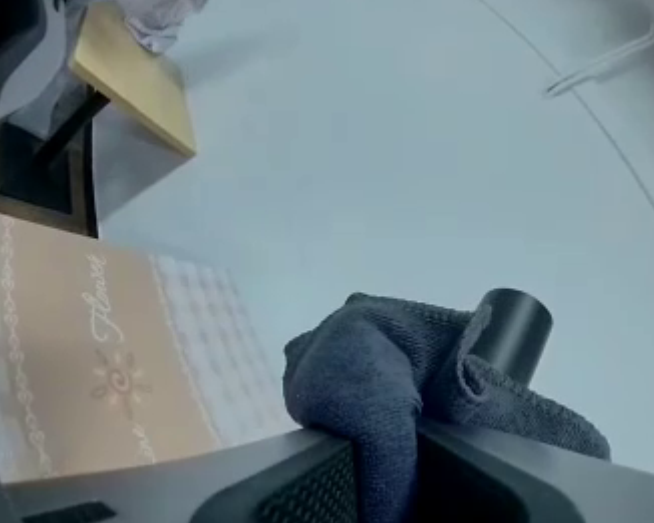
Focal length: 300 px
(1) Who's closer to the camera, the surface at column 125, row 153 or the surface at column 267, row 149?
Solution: surface at column 267, row 149
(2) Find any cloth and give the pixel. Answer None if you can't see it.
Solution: column 372, row 385
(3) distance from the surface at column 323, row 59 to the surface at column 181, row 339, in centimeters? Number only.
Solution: 118.0
